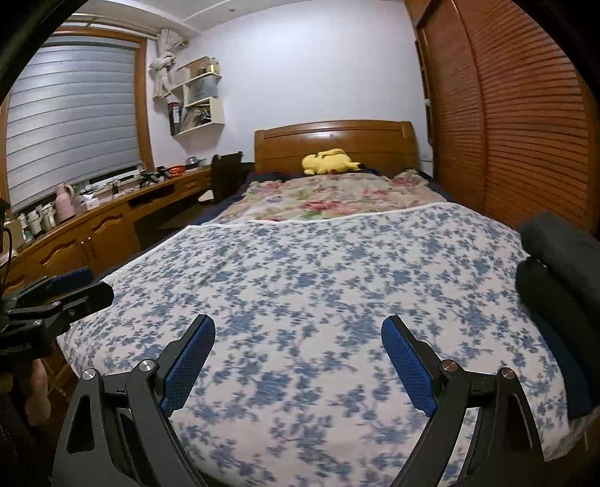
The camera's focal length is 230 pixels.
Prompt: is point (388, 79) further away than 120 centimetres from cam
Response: Yes

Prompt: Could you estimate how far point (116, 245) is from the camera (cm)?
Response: ~105.6 centimetres

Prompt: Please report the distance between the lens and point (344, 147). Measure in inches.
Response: ~72.0 inches

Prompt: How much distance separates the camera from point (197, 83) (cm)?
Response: ~167.0 centimetres

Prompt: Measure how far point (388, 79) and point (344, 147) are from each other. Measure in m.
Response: ~0.811 metres

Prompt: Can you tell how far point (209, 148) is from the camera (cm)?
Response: ~209.5 centimetres

